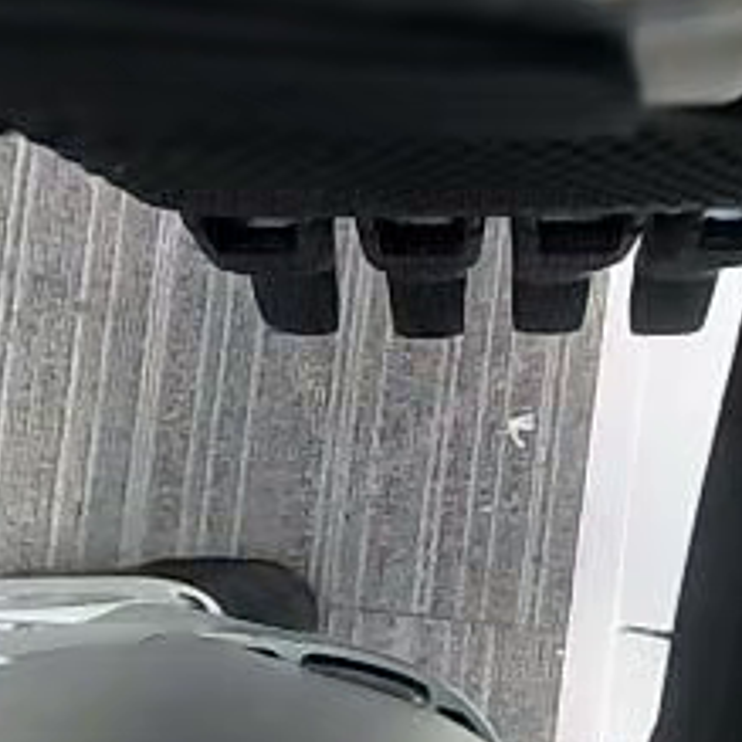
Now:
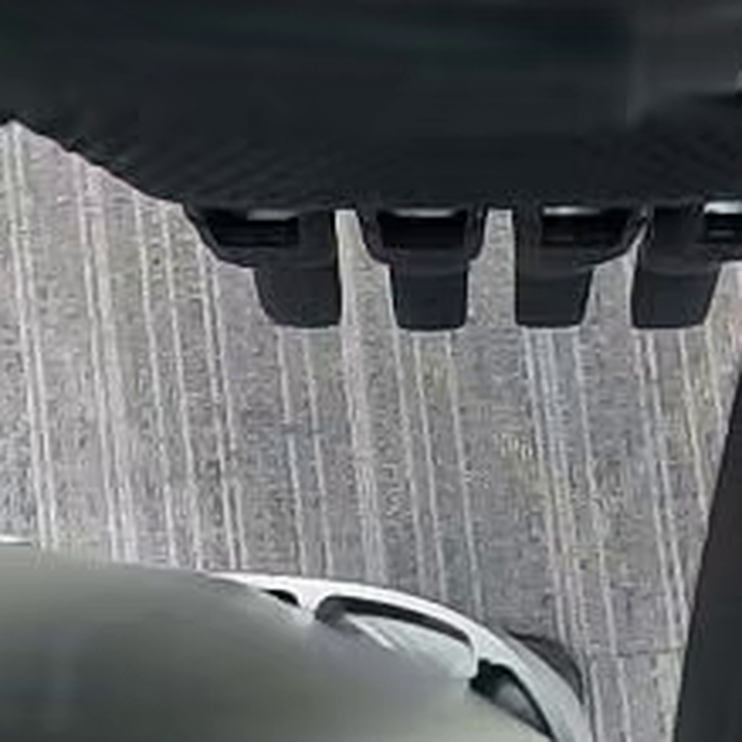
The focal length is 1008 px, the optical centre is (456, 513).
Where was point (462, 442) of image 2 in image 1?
[260, 367]
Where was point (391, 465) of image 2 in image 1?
[181, 372]
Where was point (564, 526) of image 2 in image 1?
[340, 475]
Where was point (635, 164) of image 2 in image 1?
on the gripper
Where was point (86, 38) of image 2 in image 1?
on the gripper
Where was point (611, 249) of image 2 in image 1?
on the gripper
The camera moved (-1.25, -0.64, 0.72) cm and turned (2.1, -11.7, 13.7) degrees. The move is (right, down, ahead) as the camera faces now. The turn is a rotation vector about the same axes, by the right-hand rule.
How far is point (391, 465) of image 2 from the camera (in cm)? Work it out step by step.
In image 1: (181, 372)
Lens distortion: small
Without the rotation = (181, 372) rotated by (-2.1, 11.7, -13.7) degrees = (372, 456)
Shift in x = 372 - 391 = -19 px
Pixels from centre = 372 - 456 = -84 px
Depth = (focal length * move right - pixels from centre * move ahead) / shift = (1008 * (-1.25) - (-84) * 0.72) / (-19) = (-1260 - (-60.48)) / (-19) = -1199.52 / (-19) = 63.1 cm
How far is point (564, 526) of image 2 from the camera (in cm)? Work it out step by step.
In image 1: (340, 475)
Lens distortion: small
Without the rotation = (340, 475) rotated by (-2.1, 11.7, -13.7) degrees = (543, 516)
Shift in x = 543 - 564 = -21 px
Pixels from centre = 543 - 456 = 87 px
Depth = (focal length * move right - pixels from centre * move ahead) / shift = (1008 * (-1.25) - 87 * 0.72) / (-21) = (-1260 - 62.64) / (-21) = -1322.64 / (-21) = 63.0 cm
